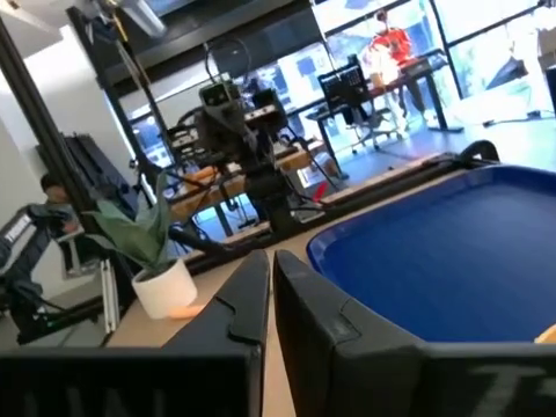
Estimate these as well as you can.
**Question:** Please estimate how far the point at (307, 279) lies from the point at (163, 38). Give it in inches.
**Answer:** roughly 184.0 in

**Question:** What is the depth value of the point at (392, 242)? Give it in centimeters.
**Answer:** About 57.1 cm from the camera.

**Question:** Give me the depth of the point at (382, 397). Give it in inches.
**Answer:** Estimated at 1.7 in.

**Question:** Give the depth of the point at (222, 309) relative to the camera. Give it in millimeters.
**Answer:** I'd say 70 mm.

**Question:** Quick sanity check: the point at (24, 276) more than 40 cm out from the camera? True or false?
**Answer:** true

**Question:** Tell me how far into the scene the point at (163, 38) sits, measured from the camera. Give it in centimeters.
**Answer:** About 413.3 cm.

